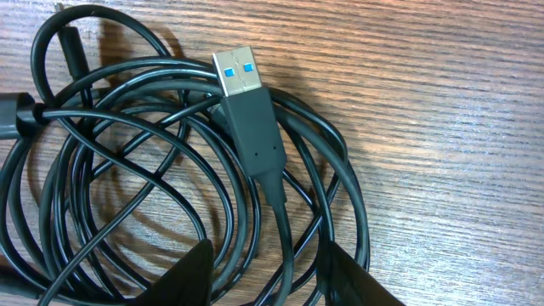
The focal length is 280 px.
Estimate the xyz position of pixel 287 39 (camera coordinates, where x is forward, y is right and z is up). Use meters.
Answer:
(0.103, 0.007, 0.042)

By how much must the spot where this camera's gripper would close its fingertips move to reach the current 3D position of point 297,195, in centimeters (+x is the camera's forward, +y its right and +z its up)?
(2.6, 1.2, 1.6)

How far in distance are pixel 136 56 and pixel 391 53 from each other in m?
0.098

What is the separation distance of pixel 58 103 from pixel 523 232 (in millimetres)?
195

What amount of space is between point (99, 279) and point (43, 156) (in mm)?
60

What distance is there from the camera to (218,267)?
0.133 meters

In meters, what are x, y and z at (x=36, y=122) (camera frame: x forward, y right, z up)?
(0.088, -0.075, 0.010)

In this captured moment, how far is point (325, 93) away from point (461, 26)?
5.4 centimetres

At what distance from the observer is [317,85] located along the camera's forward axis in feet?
0.353

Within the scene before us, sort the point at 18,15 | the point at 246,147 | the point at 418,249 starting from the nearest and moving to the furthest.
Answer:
the point at 246,147 → the point at 18,15 → the point at 418,249

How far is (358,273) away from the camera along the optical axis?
68 millimetres

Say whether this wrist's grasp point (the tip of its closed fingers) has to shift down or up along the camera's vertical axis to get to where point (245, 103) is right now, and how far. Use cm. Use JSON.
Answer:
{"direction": "up", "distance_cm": 4.9}

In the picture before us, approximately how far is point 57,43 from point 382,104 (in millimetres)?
129

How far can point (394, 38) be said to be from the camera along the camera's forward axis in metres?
0.102

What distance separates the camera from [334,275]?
7.8cm

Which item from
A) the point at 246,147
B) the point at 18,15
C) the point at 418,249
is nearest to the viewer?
the point at 246,147

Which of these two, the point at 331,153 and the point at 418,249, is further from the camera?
the point at 418,249

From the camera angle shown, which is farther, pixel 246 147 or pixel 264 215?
pixel 264 215

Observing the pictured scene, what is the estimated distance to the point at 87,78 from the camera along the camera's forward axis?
0.095 m

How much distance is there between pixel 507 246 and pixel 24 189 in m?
0.222

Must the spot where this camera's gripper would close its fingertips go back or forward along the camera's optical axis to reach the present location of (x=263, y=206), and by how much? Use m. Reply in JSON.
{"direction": "forward", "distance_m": 0.028}

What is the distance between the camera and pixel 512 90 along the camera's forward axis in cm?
10.6

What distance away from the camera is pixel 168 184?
111mm

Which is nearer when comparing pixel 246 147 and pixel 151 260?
pixel 246 147

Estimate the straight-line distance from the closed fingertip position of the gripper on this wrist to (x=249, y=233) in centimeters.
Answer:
3.4

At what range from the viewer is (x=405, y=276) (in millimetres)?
131

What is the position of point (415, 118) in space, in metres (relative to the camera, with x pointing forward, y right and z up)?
(0.110, 0.058, 0.014)
